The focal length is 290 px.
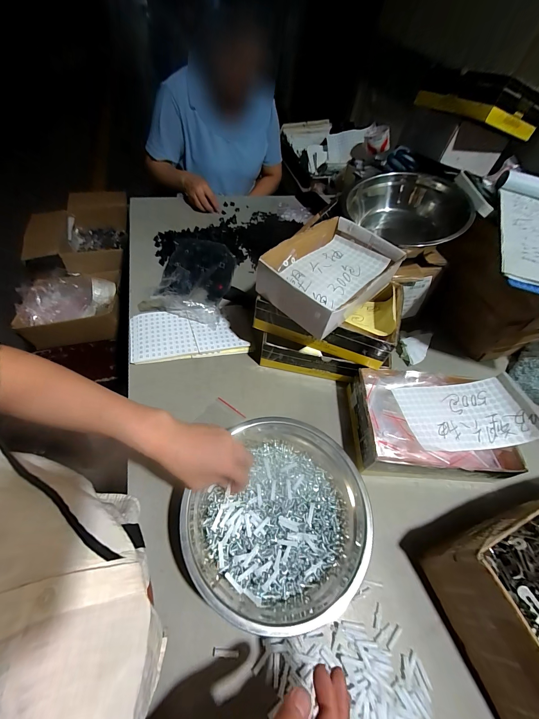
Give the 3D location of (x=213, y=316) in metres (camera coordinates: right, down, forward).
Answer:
(-0.127, -0.098, 0.651)

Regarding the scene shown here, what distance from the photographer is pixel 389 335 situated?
0.50 meters

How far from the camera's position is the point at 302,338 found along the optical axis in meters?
0.53

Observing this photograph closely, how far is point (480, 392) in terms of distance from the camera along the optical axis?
0.53 meters

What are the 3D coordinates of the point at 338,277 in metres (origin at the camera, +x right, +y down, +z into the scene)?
(0.121, -0.143, 0.503)

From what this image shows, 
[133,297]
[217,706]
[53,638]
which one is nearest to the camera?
[53,638]

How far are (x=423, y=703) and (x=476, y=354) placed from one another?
0.58m

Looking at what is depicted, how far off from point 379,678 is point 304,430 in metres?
0.30

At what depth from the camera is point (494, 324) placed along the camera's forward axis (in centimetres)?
60.1

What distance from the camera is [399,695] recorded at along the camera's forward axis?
0.34 metres

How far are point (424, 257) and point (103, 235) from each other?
124.5cm

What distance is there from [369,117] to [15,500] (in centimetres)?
160.2

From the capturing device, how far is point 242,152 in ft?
3.40

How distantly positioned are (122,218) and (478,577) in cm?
149.6

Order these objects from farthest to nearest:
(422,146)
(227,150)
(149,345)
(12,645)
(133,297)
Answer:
1. (227,150)
2. (422,146)
3. (133,297)
4. (149,345)
5. (12,645)

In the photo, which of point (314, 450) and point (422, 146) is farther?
point (422, 146)

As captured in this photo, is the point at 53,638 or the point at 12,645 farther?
the point at 53,638

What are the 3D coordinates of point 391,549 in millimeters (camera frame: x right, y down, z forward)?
(181, 282, 428)

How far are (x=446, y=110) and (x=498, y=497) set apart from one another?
835 millimetres

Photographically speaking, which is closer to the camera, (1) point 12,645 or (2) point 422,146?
(1) point 12,645

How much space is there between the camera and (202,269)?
0.70 metres

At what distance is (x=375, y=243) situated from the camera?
0.54 metres

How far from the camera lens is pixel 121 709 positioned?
0.724 feet
